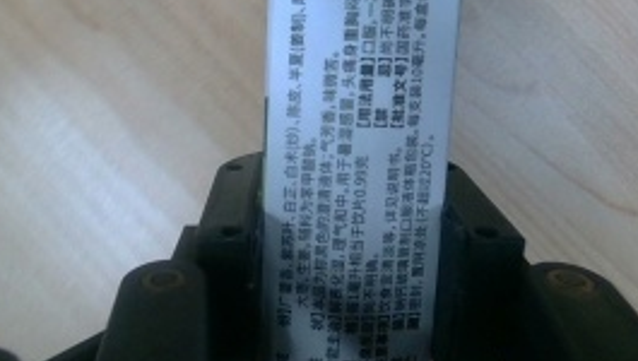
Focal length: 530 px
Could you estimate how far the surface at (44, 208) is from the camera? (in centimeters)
17.9 cm.
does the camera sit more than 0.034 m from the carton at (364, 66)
Yes.
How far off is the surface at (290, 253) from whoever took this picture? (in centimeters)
8.4 cm.
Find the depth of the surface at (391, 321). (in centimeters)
8.7 cm.
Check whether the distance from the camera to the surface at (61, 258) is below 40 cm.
Yes.
